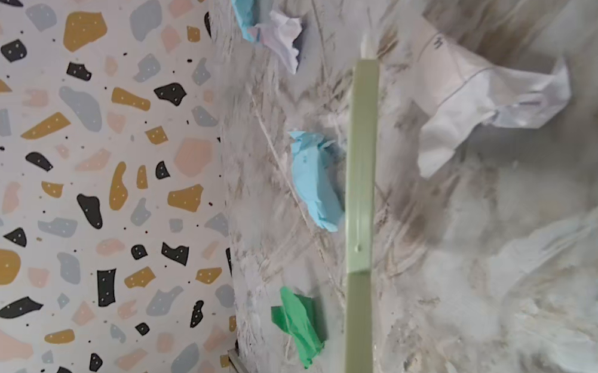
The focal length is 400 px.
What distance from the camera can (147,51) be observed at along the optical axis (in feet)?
2.174

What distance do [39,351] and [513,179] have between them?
683 mm

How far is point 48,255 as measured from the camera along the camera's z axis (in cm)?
61.9

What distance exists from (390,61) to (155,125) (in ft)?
1.681

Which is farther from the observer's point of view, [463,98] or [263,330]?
[263,330]

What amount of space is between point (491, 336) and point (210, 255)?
0.578 m

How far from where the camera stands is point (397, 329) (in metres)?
0.232

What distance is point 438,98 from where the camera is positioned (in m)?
0.156

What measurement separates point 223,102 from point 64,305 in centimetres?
36.0

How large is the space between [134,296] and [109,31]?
1.203ft

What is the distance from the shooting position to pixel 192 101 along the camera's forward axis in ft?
2.244

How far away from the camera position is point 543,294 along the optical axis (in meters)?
0.141

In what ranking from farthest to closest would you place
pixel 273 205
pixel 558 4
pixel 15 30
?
pixel 15 30
pixel 273 205
pixel 558 4

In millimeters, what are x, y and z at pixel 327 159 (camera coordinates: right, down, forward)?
(22, -17, 288)

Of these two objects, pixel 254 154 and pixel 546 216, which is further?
pixel 254 154

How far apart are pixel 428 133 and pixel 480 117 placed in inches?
1.14

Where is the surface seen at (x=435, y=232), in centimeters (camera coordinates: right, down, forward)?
(7.1, 2.2, 19.8)

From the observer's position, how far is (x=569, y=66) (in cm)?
13.1

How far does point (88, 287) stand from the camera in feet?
2.082

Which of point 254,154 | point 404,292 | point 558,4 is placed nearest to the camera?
point 558,4

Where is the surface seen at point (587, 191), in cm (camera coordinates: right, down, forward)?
(9.9, 0.1, 12.5)

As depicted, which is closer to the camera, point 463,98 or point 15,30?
point 463,98

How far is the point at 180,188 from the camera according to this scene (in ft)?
2.223
